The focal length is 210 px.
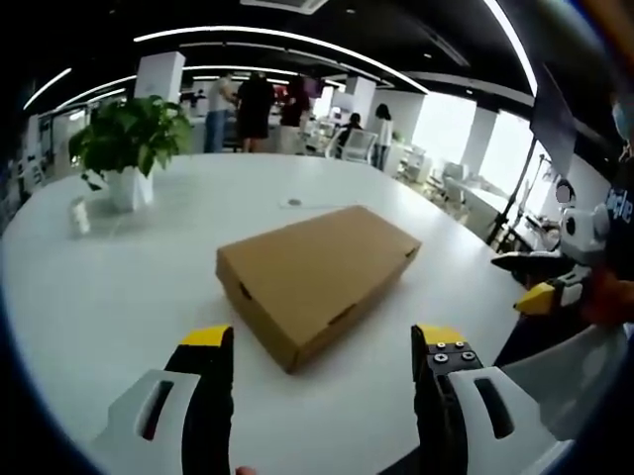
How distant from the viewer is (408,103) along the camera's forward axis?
4.89m

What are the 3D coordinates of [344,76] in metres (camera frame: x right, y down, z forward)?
(0.654, -5.157, 5.295)

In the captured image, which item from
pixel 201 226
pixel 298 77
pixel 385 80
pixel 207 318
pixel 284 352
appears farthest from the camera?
pixel 385 80

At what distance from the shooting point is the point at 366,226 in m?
0.36

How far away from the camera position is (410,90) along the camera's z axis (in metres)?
4.77

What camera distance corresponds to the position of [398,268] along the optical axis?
0.933 ft

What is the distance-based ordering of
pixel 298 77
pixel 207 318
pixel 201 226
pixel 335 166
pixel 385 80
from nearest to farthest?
pixel 207 318, pixel 201 226, pixel 335 166, pixel 298 77, pixel 385 80

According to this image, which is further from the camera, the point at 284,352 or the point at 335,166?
the point at 335,166

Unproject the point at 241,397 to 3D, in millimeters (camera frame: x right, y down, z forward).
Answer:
(-91, 176, 167)

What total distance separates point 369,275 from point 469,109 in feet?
19.10

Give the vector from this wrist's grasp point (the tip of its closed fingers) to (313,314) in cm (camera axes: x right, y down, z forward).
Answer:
(-0.7, 2.2, 6.4)

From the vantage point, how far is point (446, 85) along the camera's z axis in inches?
147.36

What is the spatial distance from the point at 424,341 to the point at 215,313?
26.3 cm

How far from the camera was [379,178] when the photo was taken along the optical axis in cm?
102.8

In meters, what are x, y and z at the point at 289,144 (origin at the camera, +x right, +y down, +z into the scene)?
(-0.497, -1.337, 2.825)

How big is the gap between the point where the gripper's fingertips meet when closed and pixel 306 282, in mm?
97

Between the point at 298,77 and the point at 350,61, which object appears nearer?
the point at 298,77

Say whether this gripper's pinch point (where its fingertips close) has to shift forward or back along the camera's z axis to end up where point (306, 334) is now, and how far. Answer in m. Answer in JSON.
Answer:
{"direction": "forward", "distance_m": 0.043}

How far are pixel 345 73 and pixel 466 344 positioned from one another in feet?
23.89

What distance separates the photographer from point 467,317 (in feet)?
1.08

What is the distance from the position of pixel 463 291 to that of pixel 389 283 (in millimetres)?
255

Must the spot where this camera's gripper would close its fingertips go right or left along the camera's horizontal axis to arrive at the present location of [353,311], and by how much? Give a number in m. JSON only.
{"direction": "right", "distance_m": 0.034}

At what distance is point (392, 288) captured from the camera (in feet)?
1.21

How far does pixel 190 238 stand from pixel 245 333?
238mm

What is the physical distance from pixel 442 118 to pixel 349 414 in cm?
609.2

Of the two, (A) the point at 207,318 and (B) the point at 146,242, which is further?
(B) the point at 146,242

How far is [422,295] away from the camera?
0.36 metres
